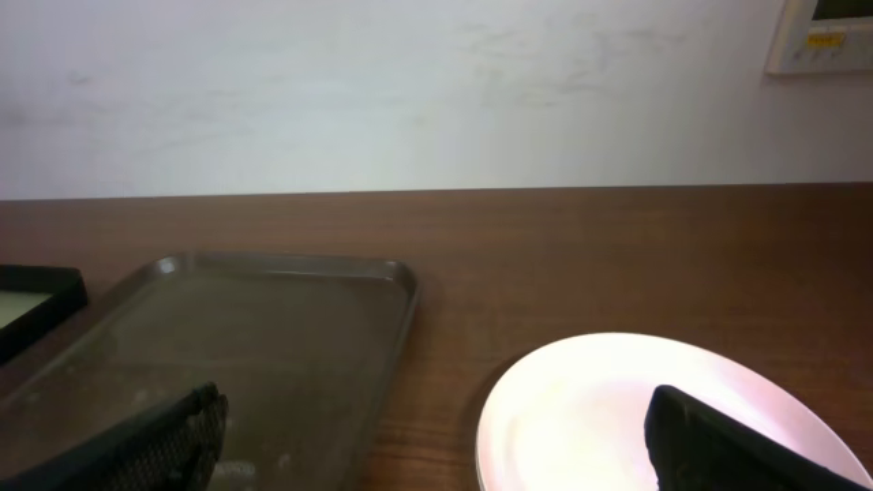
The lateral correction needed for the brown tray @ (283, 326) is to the left.
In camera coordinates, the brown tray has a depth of 38.4 centimetres.
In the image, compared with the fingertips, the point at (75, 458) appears lower.
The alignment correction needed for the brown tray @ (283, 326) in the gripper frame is 13.1 centimetres left and 15.4 centimetres down.
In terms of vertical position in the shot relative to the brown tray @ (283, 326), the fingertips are further down.
